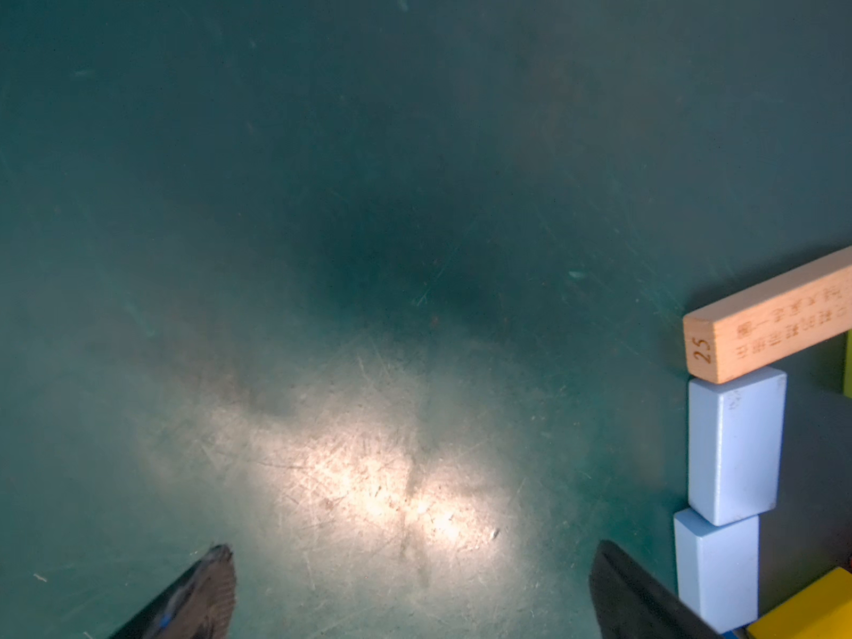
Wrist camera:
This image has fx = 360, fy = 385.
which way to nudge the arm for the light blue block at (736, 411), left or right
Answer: Relative to my fingers, the light blue block at (736, 411) is on my right.
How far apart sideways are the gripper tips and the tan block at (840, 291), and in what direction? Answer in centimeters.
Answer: To be in line with the tan block at (840, 291), the fingertips should slide 15.6 cm to the right.
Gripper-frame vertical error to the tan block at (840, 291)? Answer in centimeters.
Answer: The gripper's vertical error to the tan block at (840, 291), expressed in its own frame, is 4.1 cm up.
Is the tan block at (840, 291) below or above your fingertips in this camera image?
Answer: The tan block at (840, 291) appears above the fingertips in the camera image.
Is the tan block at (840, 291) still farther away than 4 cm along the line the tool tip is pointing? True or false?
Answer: true
